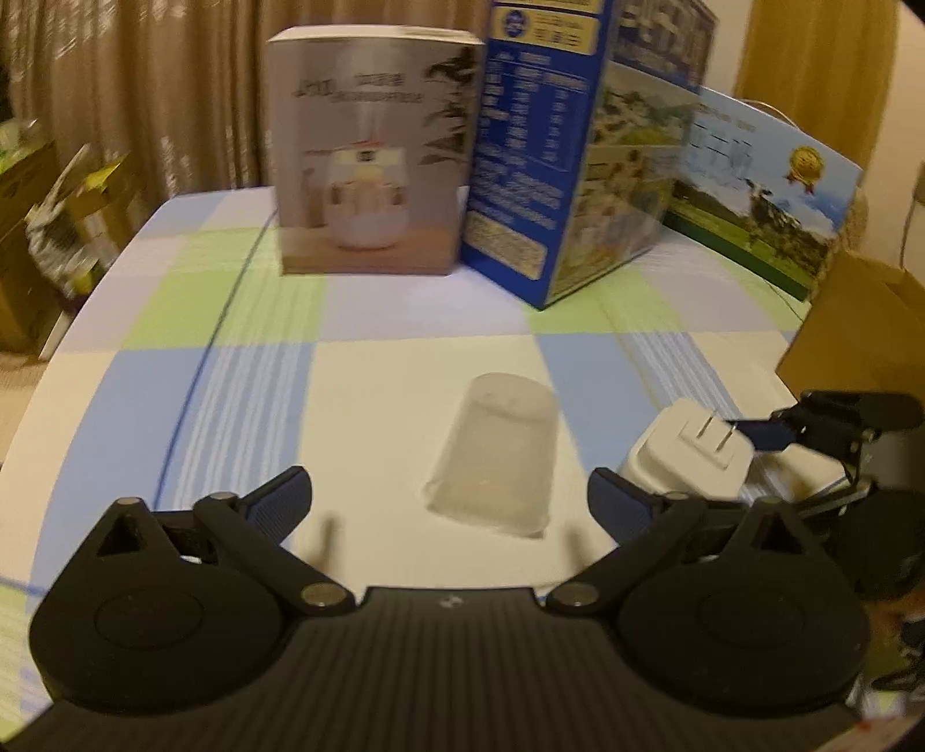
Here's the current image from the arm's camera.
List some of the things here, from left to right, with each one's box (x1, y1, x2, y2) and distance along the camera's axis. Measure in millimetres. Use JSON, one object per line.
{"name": "brown cardboard box", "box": [65, 155, 150, 261], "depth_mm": 590}
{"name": "milk carton box", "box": [267, 25, 484, 274], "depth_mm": 245}
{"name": "translucent plastic cup", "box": [425, 373, 558, 537], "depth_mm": 210}
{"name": "blue cardboard box", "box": [461, 0, 716, 309], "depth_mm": 220}
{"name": "blue cardboard box", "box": [665, 89, 861, 300], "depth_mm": 400}

